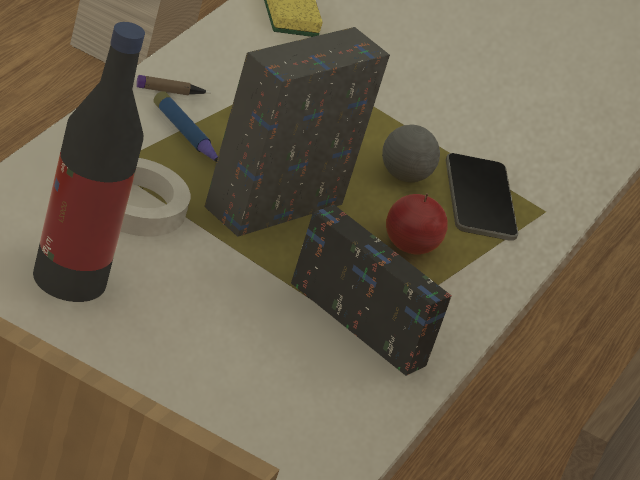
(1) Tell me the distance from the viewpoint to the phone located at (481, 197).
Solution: around 2.61 m
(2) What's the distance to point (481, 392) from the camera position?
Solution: around 3.39 m
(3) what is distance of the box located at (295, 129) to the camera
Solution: around 2.39 m
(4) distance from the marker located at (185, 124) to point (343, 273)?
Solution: around 0.33 m
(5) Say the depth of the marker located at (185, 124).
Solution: around 2.56 m
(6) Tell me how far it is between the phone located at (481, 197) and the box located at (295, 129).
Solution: around 0.31 m
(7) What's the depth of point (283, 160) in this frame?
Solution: around 2.41 m
